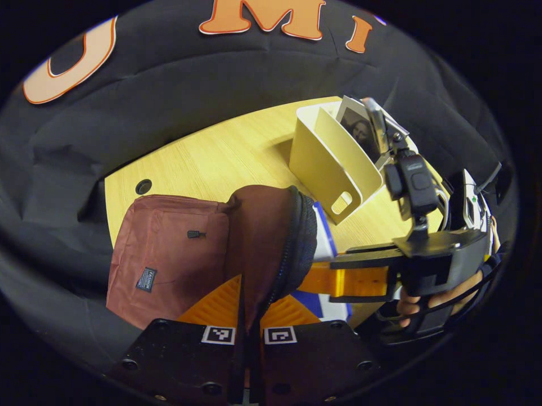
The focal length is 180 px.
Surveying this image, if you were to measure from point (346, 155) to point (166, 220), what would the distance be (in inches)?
16.53

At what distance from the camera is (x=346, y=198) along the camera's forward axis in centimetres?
45.0

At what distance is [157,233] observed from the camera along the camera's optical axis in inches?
11.33

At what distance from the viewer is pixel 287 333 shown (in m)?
0.062

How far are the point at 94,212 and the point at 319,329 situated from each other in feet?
2.011

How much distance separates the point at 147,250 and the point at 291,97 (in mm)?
743

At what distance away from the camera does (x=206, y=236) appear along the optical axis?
0.995 ft

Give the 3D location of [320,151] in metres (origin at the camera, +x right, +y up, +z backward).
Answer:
(0.100, 0.115, -0.336)

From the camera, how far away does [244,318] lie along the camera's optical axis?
8.2cm

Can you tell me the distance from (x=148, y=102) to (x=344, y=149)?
498 mm

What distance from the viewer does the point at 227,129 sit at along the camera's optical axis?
0.557 metres

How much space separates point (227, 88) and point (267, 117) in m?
0.216

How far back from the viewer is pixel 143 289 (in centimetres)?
22.9

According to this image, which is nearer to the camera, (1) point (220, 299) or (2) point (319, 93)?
(1) point (220, 299)

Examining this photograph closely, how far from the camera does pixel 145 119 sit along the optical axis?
34.9 centimetres

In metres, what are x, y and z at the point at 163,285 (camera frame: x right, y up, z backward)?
(-0.184, -0.167, -0.244)

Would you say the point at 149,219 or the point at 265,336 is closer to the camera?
the point at 265,336

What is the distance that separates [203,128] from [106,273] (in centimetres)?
63.2

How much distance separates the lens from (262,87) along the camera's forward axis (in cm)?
48.0

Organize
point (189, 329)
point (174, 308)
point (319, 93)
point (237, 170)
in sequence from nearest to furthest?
1. point (189, 329)
2. point (174, 308)
3. point (237, 170)
4. point (319, 93)

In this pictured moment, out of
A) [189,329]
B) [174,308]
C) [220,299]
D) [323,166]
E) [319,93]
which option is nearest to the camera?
[189,329]

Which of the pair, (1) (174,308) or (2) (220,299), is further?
(1) (174,308)

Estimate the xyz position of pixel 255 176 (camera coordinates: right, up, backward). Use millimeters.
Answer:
(-40, 81, -473)
